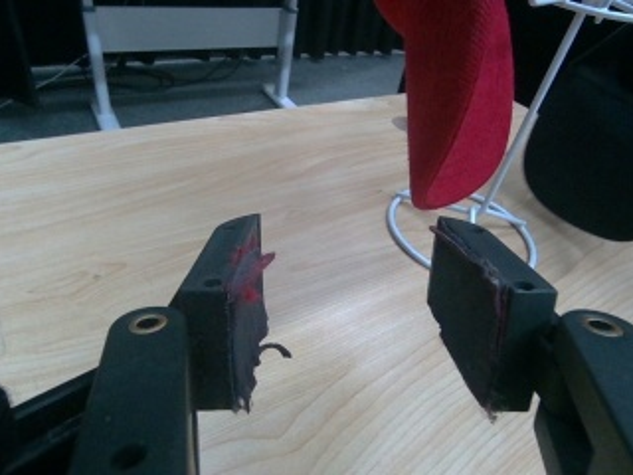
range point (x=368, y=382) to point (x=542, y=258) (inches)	9
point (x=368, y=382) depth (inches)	10
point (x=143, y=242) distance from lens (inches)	13
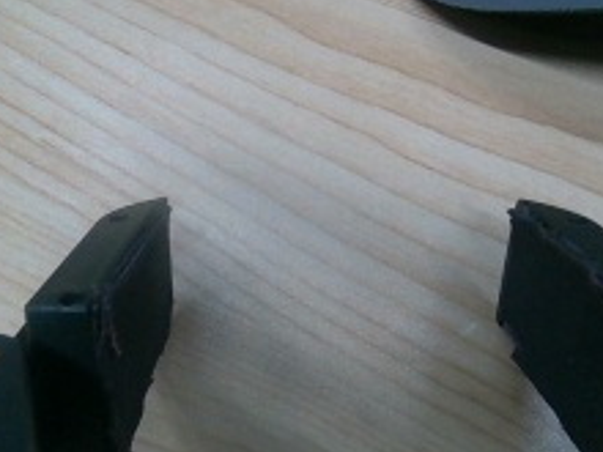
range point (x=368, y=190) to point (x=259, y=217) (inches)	1
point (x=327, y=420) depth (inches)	4
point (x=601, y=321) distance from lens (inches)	3
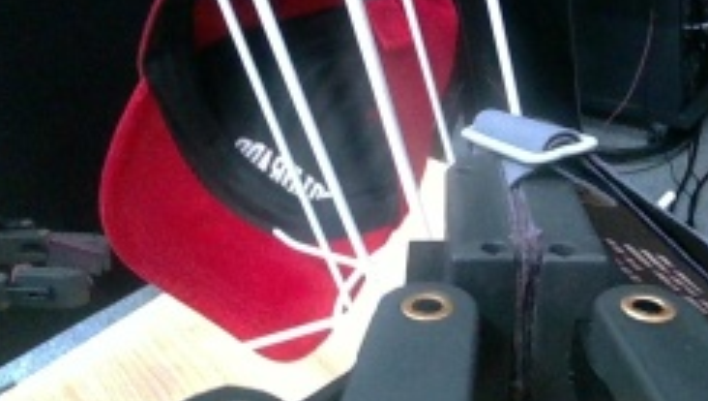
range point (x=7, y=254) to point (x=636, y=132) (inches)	67
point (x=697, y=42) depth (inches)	63
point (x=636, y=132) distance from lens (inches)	69
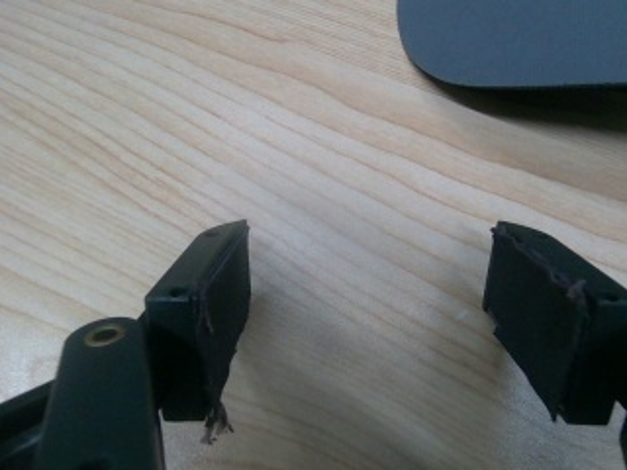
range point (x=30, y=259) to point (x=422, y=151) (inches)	5
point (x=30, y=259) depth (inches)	5
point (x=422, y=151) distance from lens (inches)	5
